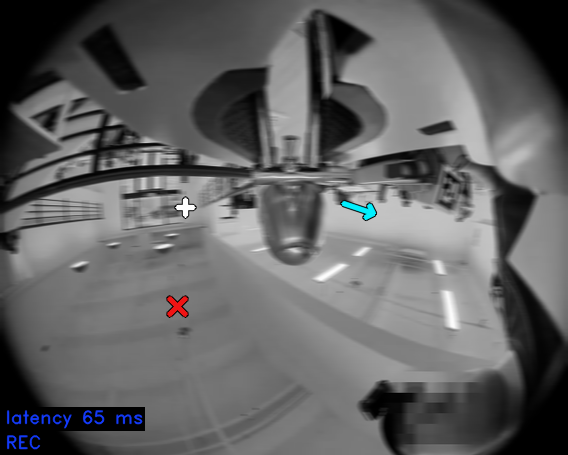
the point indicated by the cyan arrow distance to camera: 5.80 m.
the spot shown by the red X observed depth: 2.93 m.
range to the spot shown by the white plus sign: 6.87 m.
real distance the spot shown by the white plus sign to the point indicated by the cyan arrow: 10.24 m.
